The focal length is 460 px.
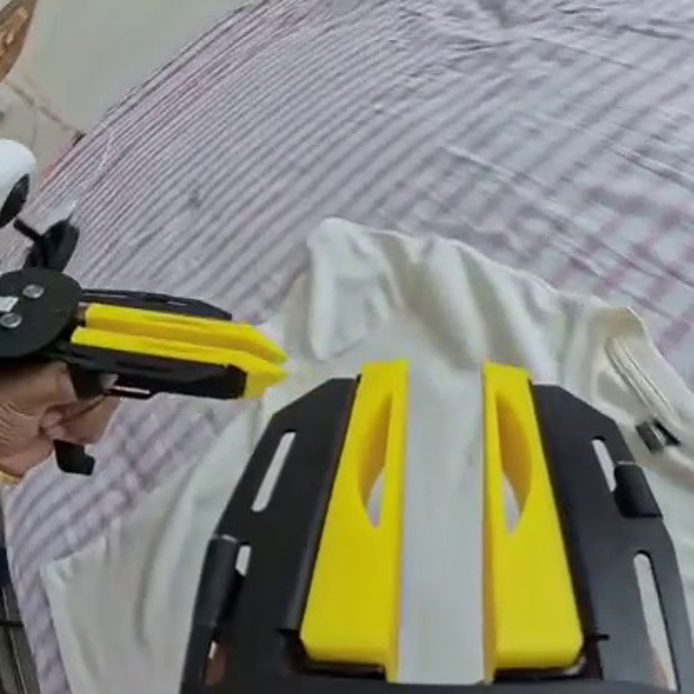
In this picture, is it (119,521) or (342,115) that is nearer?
(119,521)

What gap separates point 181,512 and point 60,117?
120.4 cm

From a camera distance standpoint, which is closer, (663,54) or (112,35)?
(663,54)

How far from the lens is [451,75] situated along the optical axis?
55.0cm

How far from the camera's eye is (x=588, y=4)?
0.511 meters

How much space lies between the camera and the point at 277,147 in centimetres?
64.5

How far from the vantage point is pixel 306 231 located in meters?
0.526

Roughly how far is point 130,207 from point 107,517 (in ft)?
1.802

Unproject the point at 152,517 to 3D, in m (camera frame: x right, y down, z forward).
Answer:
(-0.198, 0.163, 0.430)

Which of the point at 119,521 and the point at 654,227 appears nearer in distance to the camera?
the point at 654,227

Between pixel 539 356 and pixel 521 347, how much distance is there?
1.6cm

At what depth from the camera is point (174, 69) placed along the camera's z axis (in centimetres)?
108.6

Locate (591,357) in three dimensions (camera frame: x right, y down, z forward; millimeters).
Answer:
(169, 6, 293)

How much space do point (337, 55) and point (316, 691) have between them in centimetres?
86.8

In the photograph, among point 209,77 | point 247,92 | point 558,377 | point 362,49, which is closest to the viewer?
point 558,377

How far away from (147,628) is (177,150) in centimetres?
76.8

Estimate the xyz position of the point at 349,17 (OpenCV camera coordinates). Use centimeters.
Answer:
(-2.3, -64.6, 79.9)

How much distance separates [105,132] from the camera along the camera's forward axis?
1.078 m

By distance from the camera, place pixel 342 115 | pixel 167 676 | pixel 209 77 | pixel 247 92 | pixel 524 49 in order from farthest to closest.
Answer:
pixel 209 77
pixel 247 92
pixel 342 115
pixel 524 49
pixel 167 676

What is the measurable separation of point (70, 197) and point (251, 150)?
601mm

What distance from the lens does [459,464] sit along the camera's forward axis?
312 millimetres

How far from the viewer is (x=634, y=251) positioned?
0.324 m

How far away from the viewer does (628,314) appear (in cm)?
28.9
